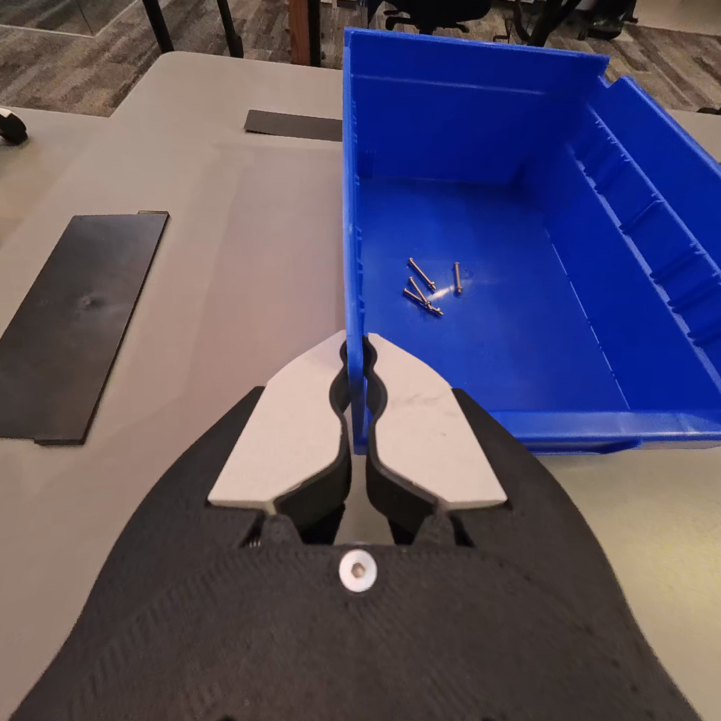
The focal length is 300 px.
- distance camera the flat black rectangular sheet at (74, 324)
Give it in cm. Just the number.
= 20.5
- Give the depth of the deep blue plastic bin at (487, 128) relative to the camera. Give it in cm. Just the number.
= 27.6
- How far into the scene is the grey table at (234, 273), counting from the camera in cm? Just the number.
= 23.8
- Which one is deeper in the image, the surface at (169, 432) or the surface at (483, 372)?
= surface at (483, 372)
- Going by depth from the camera, is the surface at (240, 190) the nearer one relative to the surface at (671, 668)? Reply YES or NO.
= NO
